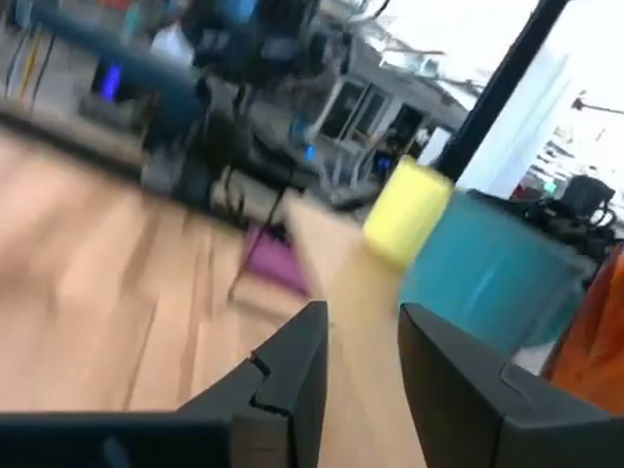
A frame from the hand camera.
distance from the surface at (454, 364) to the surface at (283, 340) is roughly 3.0cm
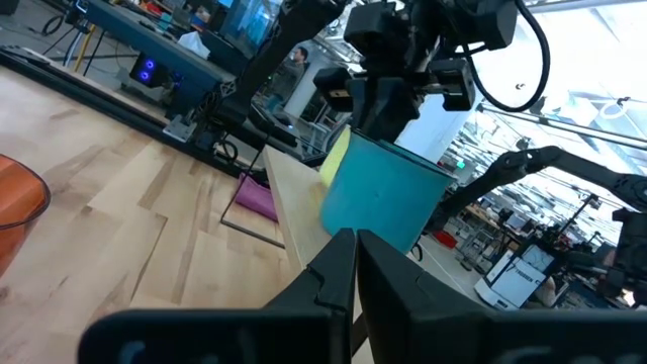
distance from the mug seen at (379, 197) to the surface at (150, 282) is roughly 24.6cm
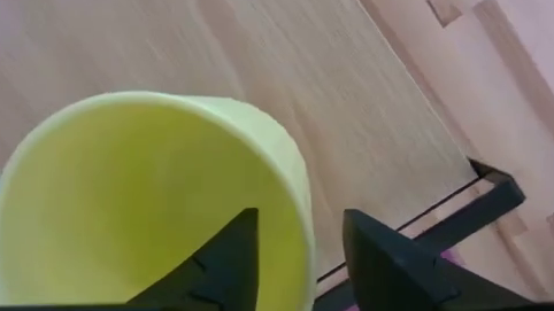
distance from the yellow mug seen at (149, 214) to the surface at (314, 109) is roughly 8.7cm
